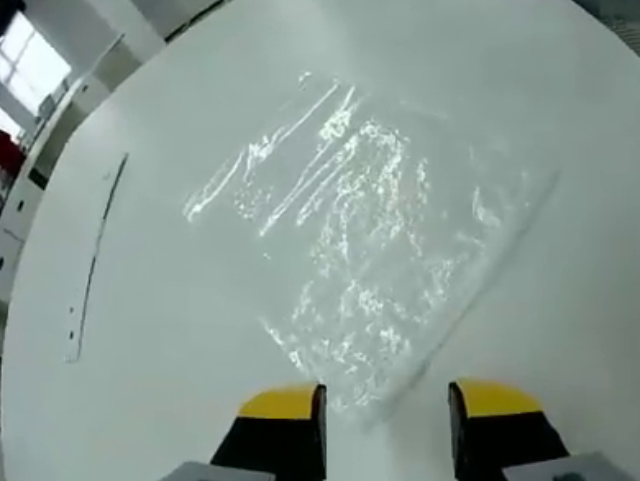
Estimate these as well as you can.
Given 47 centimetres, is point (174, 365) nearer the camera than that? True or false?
true

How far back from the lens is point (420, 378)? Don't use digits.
fifteen centimetres

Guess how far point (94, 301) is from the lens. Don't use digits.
thirty-four centimetres

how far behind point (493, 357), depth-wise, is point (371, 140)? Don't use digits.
nine centimetres

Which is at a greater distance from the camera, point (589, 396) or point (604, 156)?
point (604, 156)

